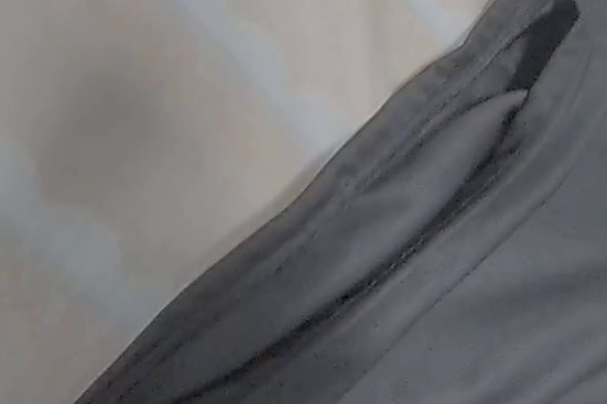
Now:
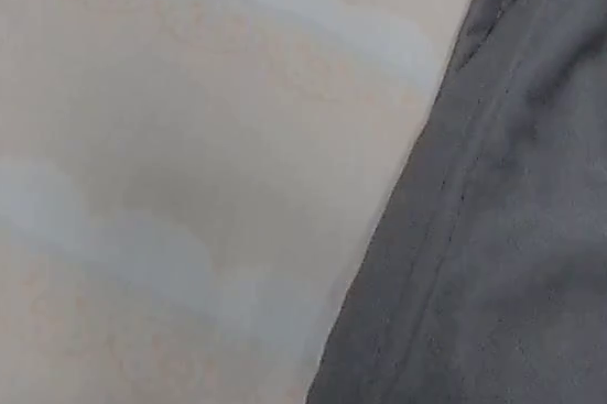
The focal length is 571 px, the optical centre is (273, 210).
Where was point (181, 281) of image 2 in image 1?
out of view
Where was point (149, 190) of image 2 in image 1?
out of view
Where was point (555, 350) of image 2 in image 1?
out of view
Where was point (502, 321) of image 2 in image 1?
out of view
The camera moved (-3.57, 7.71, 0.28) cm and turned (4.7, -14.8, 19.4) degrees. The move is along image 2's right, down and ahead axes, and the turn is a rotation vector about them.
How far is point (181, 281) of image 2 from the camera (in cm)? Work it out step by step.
Same point in image 1: out of view, so can't triangulate
Depth by eye ≈ 11.8 cm
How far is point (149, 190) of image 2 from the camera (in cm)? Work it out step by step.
Same point in image 1: out of view, so can't triangulate
Depth by eye ≈ 12.3 cm
